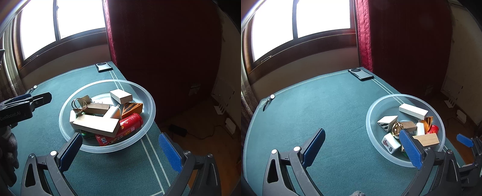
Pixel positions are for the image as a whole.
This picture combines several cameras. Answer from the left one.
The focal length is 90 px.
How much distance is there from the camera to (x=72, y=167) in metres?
0.131

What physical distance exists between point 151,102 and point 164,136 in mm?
114

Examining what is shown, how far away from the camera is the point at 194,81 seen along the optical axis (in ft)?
2.460

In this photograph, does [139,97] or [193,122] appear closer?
[139,97]

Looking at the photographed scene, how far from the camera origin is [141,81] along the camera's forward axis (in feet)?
2.008

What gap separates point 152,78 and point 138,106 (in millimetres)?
503

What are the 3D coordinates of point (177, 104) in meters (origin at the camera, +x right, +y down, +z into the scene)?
(0.596, -0.023, 0.859)

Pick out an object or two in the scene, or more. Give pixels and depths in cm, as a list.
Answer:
- bowl [152,102]: 19.7 cm
- red container [129,125]: 16.4 cm
- pale wooden block [96,125]: 15.1 cm
- orange striped block [132,107]: 19.5 cm

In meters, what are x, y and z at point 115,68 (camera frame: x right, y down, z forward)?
(-0.031, -0.207, 0.476)

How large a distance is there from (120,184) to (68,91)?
1.177 ft

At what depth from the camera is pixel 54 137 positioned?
0.178 meters

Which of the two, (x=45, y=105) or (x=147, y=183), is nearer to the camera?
(x=147, y=183)

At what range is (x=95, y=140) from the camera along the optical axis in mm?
168

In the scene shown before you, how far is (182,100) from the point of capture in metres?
0.855

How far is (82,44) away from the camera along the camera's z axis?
58.1cm

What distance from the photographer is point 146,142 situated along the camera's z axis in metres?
0.166

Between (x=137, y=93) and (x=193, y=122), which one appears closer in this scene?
(x=137, y=93)

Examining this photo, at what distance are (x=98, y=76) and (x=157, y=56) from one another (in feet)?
1.379
